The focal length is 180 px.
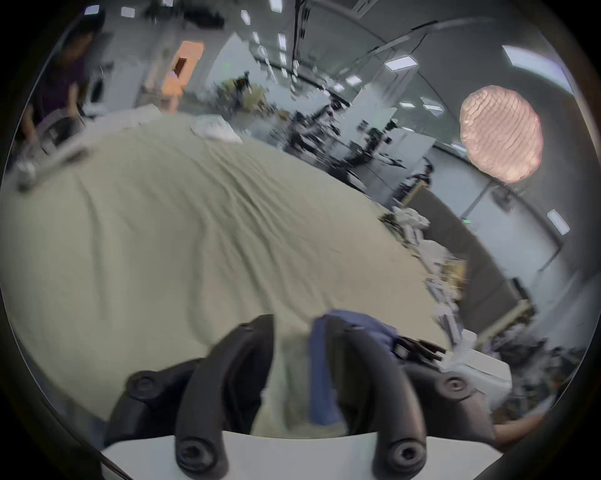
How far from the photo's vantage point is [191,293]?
0.598 ft

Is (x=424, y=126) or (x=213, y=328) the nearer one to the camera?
(x=213, y=328)

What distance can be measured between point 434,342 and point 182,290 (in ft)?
2.104

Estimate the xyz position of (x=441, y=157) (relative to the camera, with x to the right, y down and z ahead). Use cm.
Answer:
(672.9, -399.2, 608.0)

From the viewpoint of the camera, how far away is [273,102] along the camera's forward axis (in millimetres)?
5099

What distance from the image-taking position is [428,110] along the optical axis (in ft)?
15.722

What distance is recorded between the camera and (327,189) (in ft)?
2.583

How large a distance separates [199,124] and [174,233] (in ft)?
2.150

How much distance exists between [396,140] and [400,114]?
175.81 inches

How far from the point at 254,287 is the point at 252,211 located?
0.602 ft

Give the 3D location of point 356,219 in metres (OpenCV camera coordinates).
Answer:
(0.225, -0.084, 0.695)

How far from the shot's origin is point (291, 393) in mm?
156

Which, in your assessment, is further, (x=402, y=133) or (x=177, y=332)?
(x=402, y=133)

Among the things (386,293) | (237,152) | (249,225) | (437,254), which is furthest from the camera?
(437,254)

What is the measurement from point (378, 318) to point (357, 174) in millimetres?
4308

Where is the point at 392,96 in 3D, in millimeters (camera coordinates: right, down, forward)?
(3037, -4782, 4072)

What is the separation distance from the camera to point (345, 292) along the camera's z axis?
336mm

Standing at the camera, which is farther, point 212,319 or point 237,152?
point 237,152

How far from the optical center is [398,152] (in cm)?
286.5

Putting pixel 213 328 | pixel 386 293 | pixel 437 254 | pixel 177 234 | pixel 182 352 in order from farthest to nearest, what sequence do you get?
pixel 437 254
pixel 386 293
pixel 177 234
pixel 213 328
pixel 182 352

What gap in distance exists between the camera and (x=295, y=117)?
18.187 feet

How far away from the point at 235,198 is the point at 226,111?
18.590 ft

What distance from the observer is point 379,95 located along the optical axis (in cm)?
411.7
